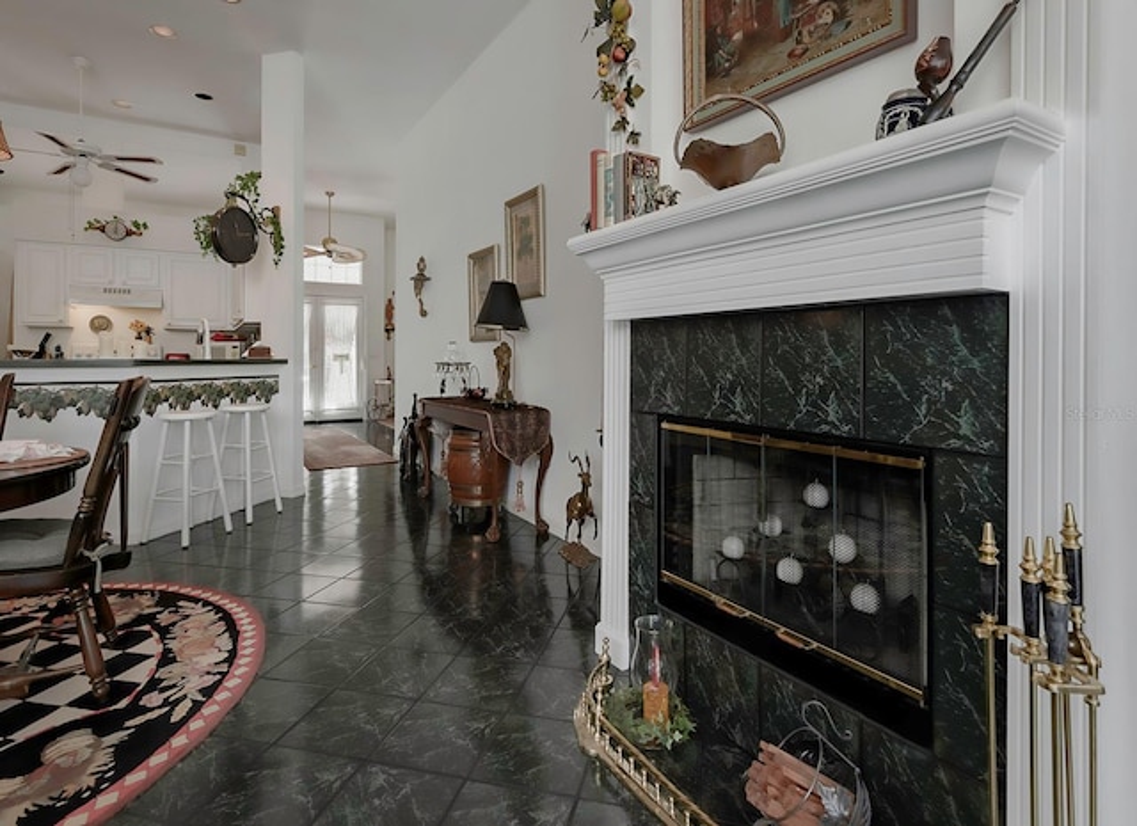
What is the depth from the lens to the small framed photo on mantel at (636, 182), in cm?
207.8
